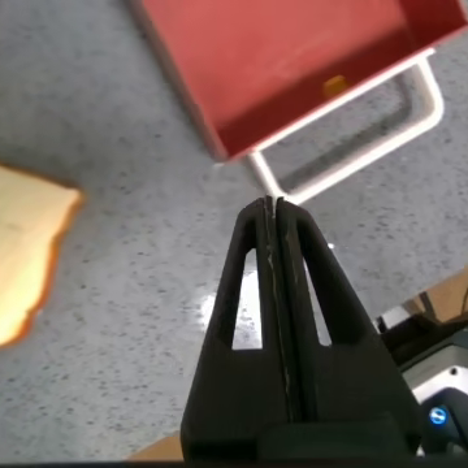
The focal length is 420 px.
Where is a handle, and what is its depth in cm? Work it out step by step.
Location: (359, 160)
Edges: (263, 183), (436, 83)
Size in pixels = sqrt((436 - 263)^2 + (183 - 83)^2) = 200 px
Real size: about 15.2 cm
Depth = focal length * real size / size in pixels = 420 * 15.2 / 200 = 31.9 cm
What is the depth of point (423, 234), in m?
0.36
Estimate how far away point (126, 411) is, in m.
0.33
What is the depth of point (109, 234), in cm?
31.9
